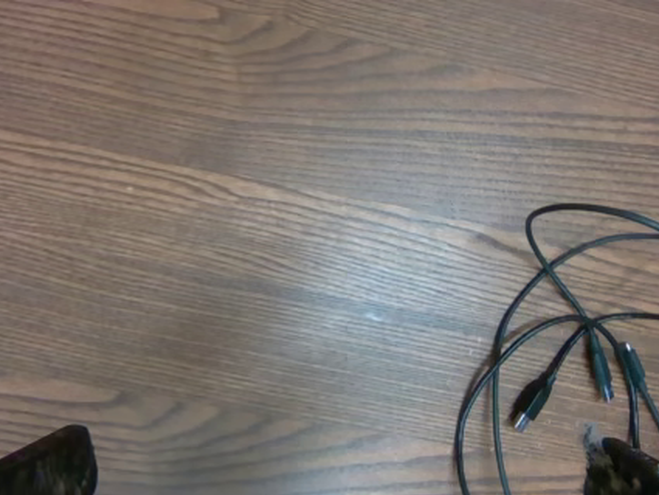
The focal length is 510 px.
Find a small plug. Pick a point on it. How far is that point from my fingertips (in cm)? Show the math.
Where the fingertips would meet: pixel (344, 458), depth ≈ 9.5 cm
Small plug: pixel (535, 393), depth ≈ 36.8 cm
Ahead = object depth - fingertip depth = 36.8 - 9.5 = 27.3 cm
Right of the fingertips ≈ 13.7 cm
Down from the fingertips ≈ 4.9 cm
Total distance = sqrt(ahead^2 + right^2 + down^2) = sqrt(27.3^2 + 13.7^2 + 4.9^2) = 30.9 cm
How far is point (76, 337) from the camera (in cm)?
34.2
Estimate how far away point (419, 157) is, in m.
0.38
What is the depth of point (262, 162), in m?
0.36
